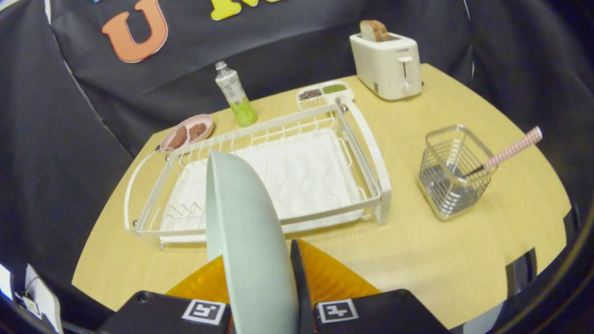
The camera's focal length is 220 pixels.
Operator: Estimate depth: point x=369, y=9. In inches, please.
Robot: 22 inches.
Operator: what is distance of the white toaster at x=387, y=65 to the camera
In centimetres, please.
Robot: 43 centimetres.
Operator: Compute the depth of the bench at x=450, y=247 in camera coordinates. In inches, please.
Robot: 9 inches.
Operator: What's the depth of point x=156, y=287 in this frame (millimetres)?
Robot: 270 millimetres.
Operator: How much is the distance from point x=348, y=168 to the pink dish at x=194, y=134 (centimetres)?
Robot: 49 centimetres.
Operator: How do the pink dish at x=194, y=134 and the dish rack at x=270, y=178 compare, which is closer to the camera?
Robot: The dish rack.
